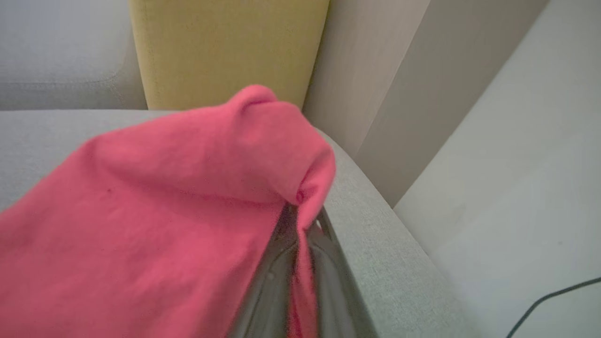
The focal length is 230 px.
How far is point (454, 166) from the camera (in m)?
0.489
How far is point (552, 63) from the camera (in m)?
0.332
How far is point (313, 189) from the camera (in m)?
0.087
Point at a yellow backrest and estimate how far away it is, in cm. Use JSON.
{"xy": [225, 47], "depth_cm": 36.2}
